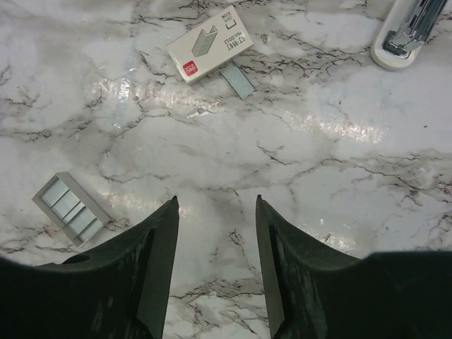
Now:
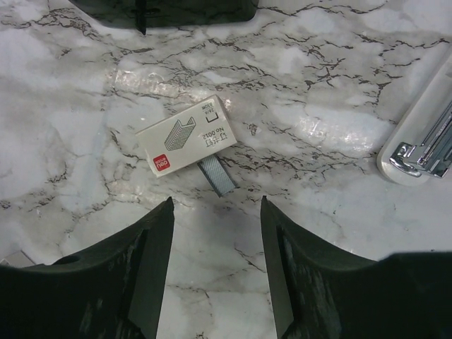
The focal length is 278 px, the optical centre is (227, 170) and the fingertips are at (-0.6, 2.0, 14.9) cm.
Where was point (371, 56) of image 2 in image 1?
out of view
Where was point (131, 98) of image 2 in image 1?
[156, 23]
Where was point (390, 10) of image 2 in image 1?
out of view
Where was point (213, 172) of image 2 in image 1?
[234, 78]
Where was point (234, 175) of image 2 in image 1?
[252, 80]
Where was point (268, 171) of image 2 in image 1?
[280, 73]
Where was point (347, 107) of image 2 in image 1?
[341, 11]
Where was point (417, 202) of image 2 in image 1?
[408, 85]
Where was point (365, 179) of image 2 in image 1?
[363, 70]
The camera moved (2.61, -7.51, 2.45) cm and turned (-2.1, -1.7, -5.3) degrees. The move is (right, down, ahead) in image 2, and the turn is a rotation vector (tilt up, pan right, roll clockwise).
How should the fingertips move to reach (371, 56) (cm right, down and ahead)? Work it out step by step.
Match in image 1: out of view, so can't triangulate
Depth by eye ≈ 16.0 cm
Right of the camera ≈ 8.4 cm
Down from the camera ≈ -6.7 cm
Offset = (right, down, depth) − fingertips = (8.4, -6.7, 16.0) − (-0.6, 2.0, 14.9) = (9.0, -8.7, 1.1) cm
Would closing now pinch that exact spot? no
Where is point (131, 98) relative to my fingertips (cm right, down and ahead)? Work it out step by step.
Match in image 1: (156, 23)
Lens distortion: small
With the camera's turn undone = (156, 23) rotated by (2.1, 1.7, 5.3) degrees = (178, 5)
Disparity in y = 5 − 98 = -93 px
Pixels from centre = 5 − 170 = -165 px
Depth = (focal length × move down − pixels from centre × move ahead) ÷ disparity = (278 × (-7.51) − (-165) × 2.45) ÷ (-93) = (-2087.78 − (-404.25)) ÷ (-93) = -1683.53 ÷ (-93) = 18.1 cm
Right of the camera = (x − centre x) × depth ÷ focal length = (131 − 227) × 18.1 ÷ 278 = -6.3 cm
Down from the camera = (y − centre y) × depth ÷ focal length = (98 − 170) × 18.1 ÷ 278 = -4.7 cm
Offset = (right, down, depth) − fingertips = (-6.3, -4.7, 18.1) − (-0.6, 2.0, 14.9) = (-5.7, -6.7, 3.2) cm
Would closing now pinch that exact spot? no
